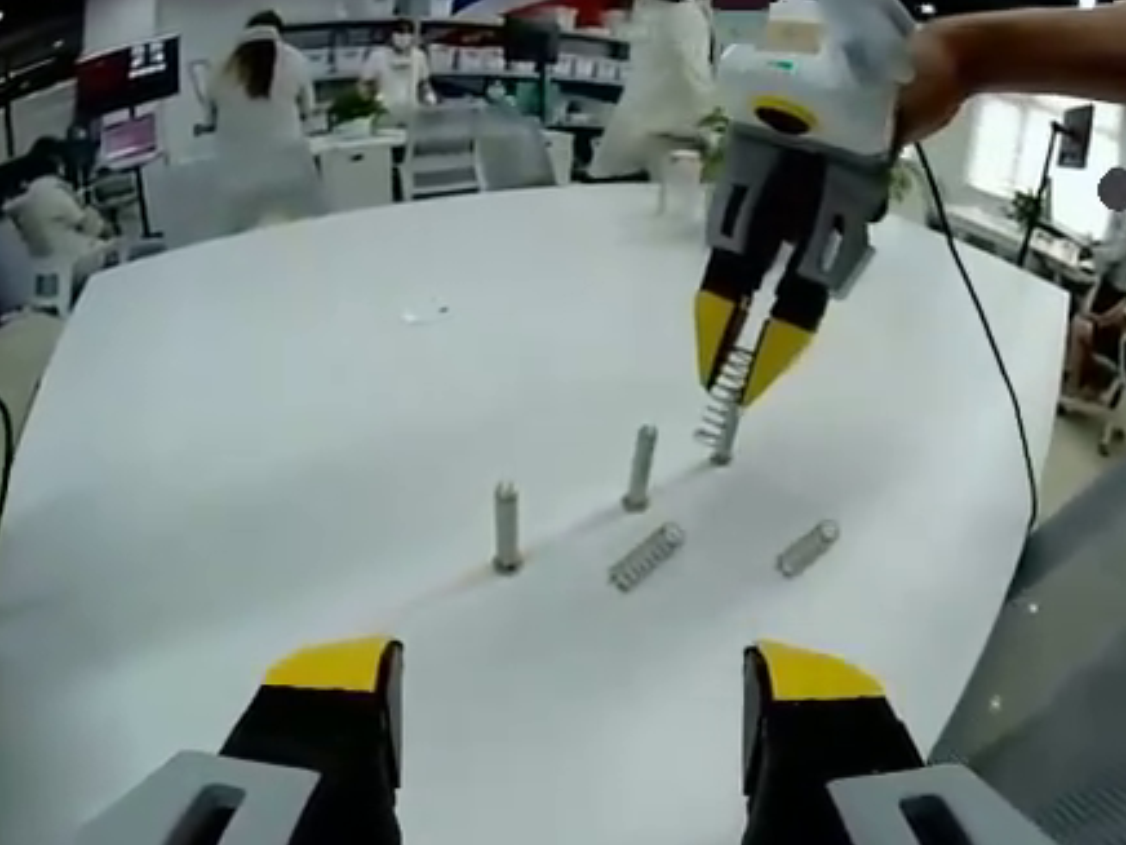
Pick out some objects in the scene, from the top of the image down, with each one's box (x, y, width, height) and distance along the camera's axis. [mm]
- black computer monitor: [501, 16, 59, 49], 3518 mm
- green potted plant: [328, 85, 57, 52], 3012 mm
- gray mesh chair: [398, 103, 85, 96], 2742 mm
- gray mesh chair: [475, 109, 80, 82], 2526 mm
- green potted plant: [1005, 191, 38, 39], 2756 mm
- metal bolt: [622, 424, 37, 88], 337 mm
- metal bolt: [493, 483, 29, 91], 281 mm

